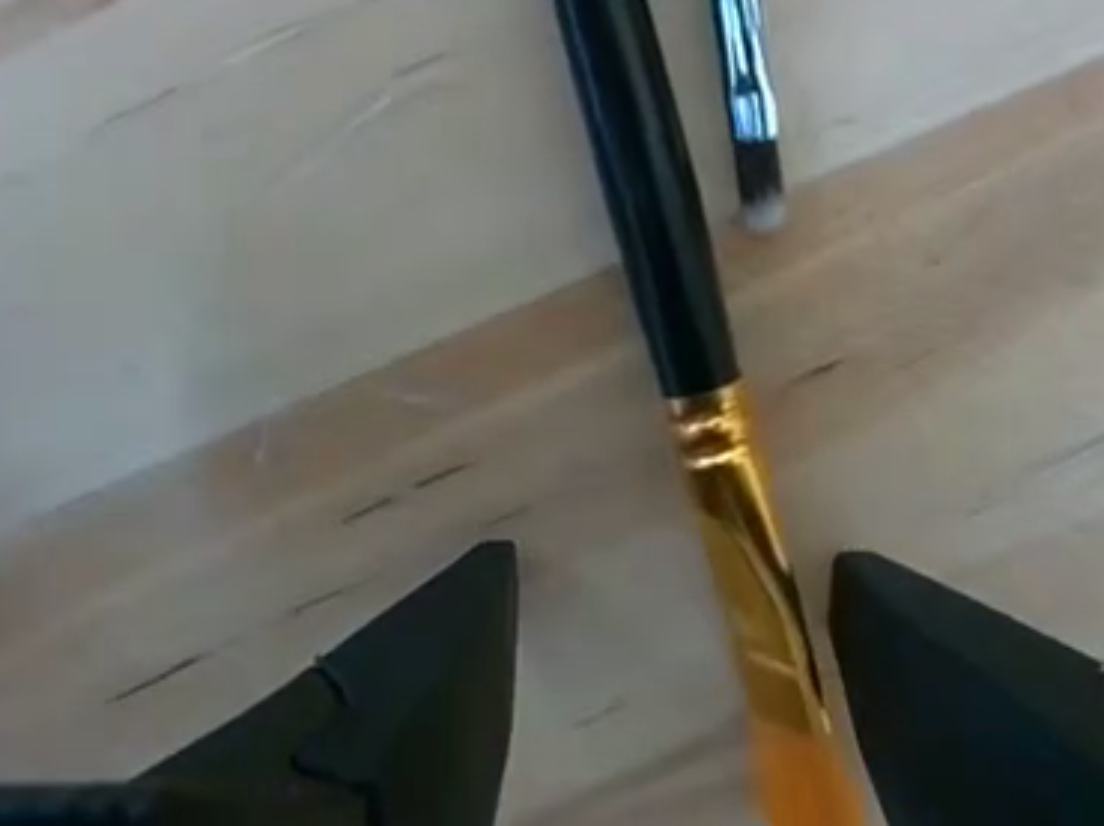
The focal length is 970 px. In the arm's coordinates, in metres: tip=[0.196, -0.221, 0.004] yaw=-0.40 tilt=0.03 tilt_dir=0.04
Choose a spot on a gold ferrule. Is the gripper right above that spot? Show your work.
Gold ferrule: at (756, 588)
Going straight down, the gripper lands at: (677, 575)
Gap right in the image ≈ 0.008 m
Gap up in the image ≈ 0.001 m
Image right, in the arm's axes = (cos(yaw), sin(yaw)) = (cos(-0.40), sin(-0.40)) = (0.921, -0.389)
Image up, in the arm's axes = (-sin(yaw), cos(yaw)) = (0.389, 0.921)
Move = gap right × image right + gap up × image up = 0.008 × (0.921, -0.389) + 0.001 × (0.389, 0.921) = (0.008, -0.002) m
Target = tip + move = (0.196, -0.221) + (0.008, -0.002) = (0.204, -0.223) m
Length of the move = √(0.008² + (-0.002)²) = 0.008 m
Lined up (within 0.02 m)? 0.008 < 0.02, so yes
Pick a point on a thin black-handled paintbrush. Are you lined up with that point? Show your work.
Thin black-handled paintbrush: at (810, 800)
Going straight down, the gripper lands at: (677, 575)
Gap right in the image ≈ 0.015 m
Gap up in the image ≈ -0.026 m
Image right, in the arm's axes = (cos(yaw), sin(yaw)) = (cos(-0.40), sin(-0.40)) = (0.921, -0.389)
Image up, in the arm's axes = (-sin(yaw), cos(yaw)) = (0.389, 0.921)
Move = gap right × image right + gap up × image up = 0.015 × (0.921, -0.389) + (-0.026) × (0.389, 0.921) = (0.004, -0.030) m
Target = tip + move = (0.196, -0.221) + (0.004, -0.030) = (0.200, -0.251) m
Length of the move = √(0.004² + (-0.030)²) = 0.030 m
Lined up (within 0.02 m)? 0.030 ≥ 0.02, so no
